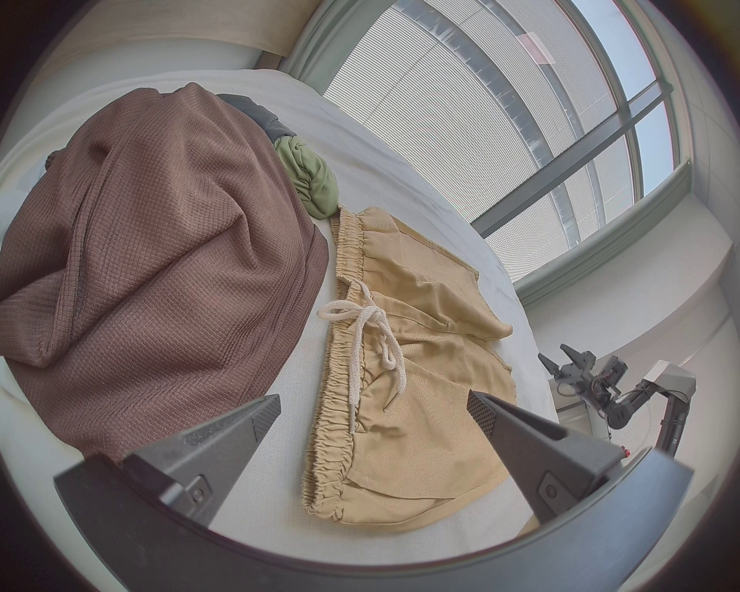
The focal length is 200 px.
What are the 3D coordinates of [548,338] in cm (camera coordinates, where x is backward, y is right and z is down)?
(-148.1, 169.2, 39.5)

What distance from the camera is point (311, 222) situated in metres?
0.22

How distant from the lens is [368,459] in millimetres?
128

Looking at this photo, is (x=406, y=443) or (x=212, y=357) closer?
(x=212, y=357)

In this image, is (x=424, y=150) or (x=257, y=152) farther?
(x=424, y=150)

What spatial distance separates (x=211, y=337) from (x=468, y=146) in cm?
145.0

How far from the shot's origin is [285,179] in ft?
0.65

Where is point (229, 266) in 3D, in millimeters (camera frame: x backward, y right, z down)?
(-117, -95, -20)

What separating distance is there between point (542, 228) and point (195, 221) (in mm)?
1925

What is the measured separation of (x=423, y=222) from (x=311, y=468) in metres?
0.53

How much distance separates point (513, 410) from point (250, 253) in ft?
0.57

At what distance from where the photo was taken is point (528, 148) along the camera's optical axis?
0.90 meters

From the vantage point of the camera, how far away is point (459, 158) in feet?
3.38

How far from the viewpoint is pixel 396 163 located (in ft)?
2.24

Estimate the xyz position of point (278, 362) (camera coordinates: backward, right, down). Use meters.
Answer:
(-0.131, -0.065, 0.047)

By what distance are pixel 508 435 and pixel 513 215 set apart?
1617mm

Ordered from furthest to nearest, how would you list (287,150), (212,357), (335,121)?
(335,121) → (287,150) → (212,357)

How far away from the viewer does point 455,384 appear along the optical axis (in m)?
0.26

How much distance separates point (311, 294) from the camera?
0.18 meters

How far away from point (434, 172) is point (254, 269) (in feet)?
4.42

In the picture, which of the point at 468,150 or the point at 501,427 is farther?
the point at 468,150

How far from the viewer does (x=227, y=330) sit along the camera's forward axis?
105 mm

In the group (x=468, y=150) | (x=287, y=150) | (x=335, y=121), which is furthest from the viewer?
(x=468, y=150)
